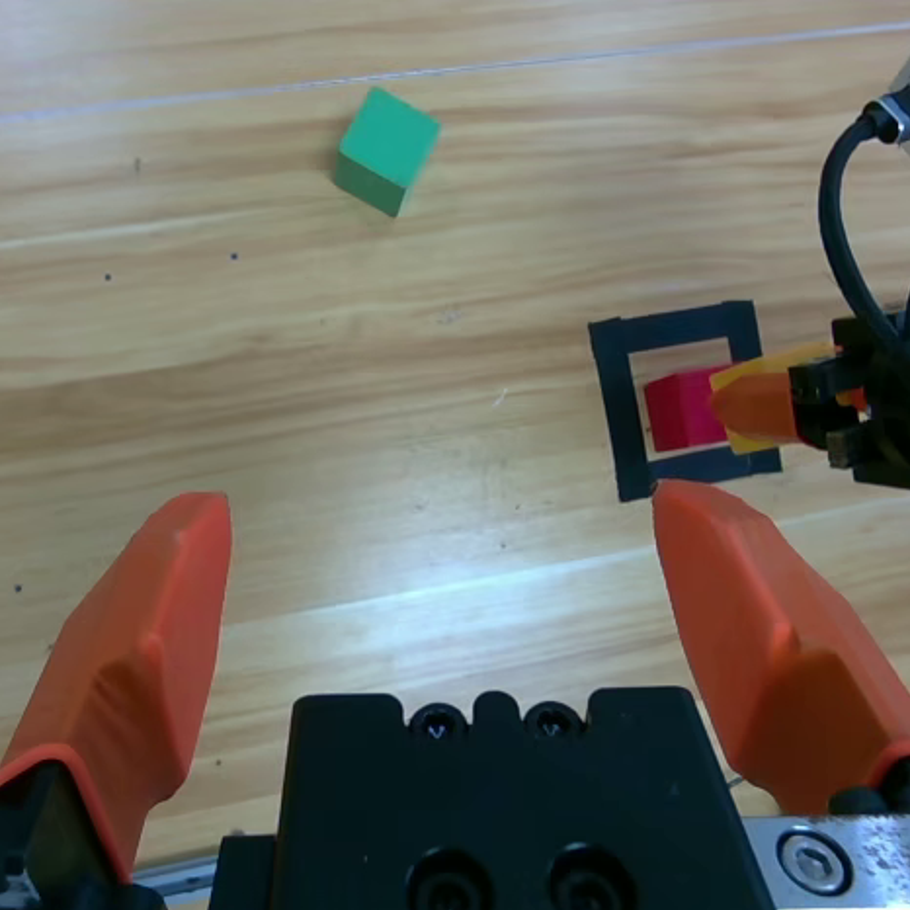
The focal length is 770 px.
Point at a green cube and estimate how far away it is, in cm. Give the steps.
Location: (391, 135)
Opposite edges: (358, 198), (408, 105)
Span in the image = sqrt((408 - 358)^2 + (198 - 105)^2) = 106 px
Physical span: about 5.3 cm
Depth = focal length * physical span / span in the image = 770 * 5.3 / 106 = 38.5 cm
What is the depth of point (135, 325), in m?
0.406
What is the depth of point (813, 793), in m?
0.095
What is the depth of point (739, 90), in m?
0.454
